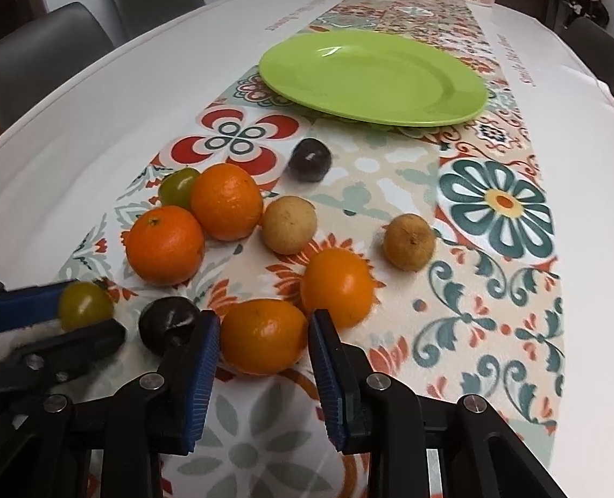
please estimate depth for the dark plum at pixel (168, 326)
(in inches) I'd say 4.9 inches.
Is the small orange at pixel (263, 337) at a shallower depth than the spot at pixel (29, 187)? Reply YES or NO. YES.
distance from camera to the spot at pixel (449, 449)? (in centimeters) Looks like 6.9 centimeters.
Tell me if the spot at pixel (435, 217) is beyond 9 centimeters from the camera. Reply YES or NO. YES.
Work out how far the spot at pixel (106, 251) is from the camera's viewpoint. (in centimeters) Looks like 17.1 centimeters.
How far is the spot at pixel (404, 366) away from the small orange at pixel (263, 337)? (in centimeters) Around 6.5 centimeters, point to point.
